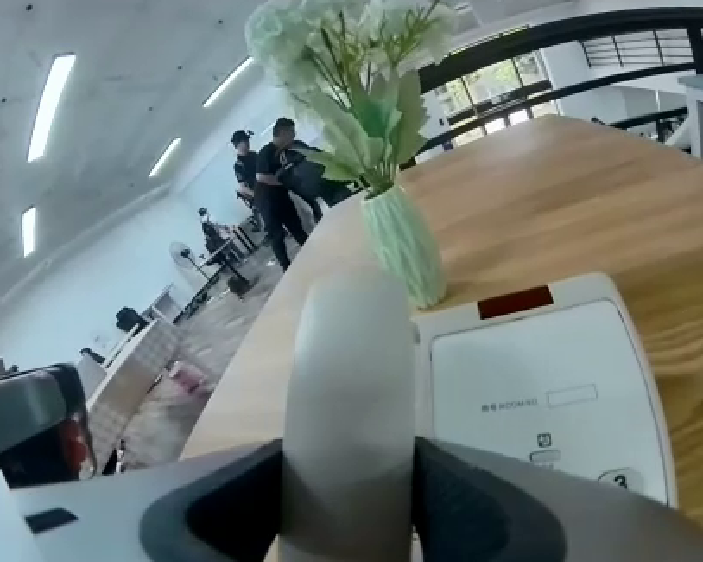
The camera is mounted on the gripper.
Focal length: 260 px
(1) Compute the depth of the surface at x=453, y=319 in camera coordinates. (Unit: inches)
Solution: Approximately 5.7in.
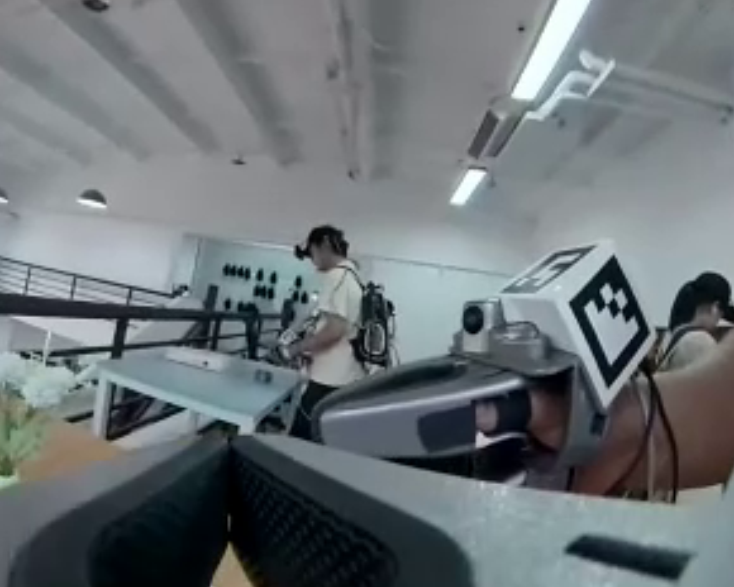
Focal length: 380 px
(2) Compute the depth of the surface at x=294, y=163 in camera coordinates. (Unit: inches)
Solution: Approximately 237.1in.
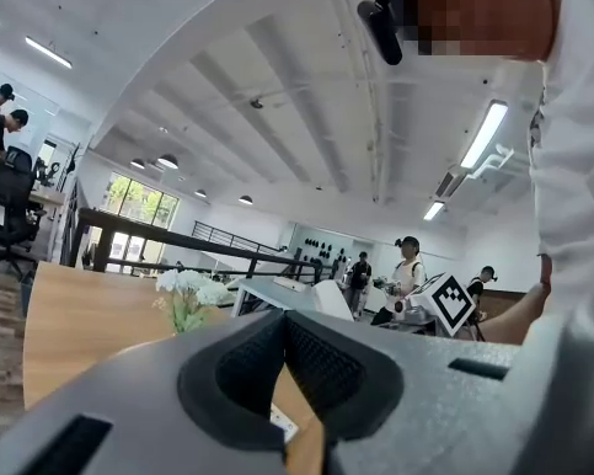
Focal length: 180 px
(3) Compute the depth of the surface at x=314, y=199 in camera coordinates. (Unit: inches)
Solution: Approximately 244.2in.
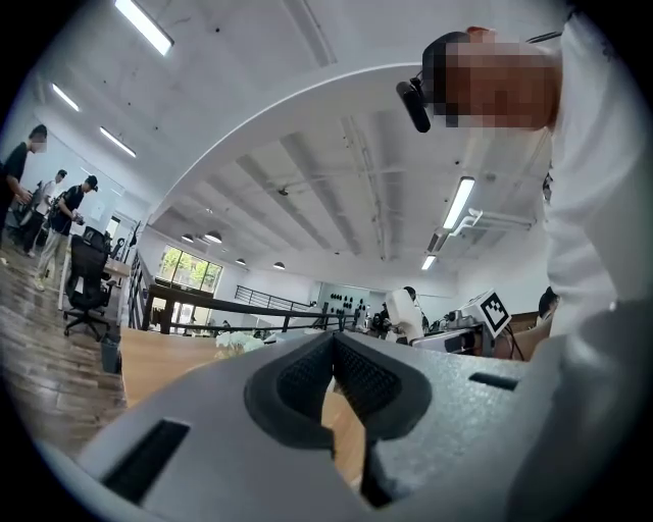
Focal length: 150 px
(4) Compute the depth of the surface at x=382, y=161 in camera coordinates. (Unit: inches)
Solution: Approximately 87.4in.
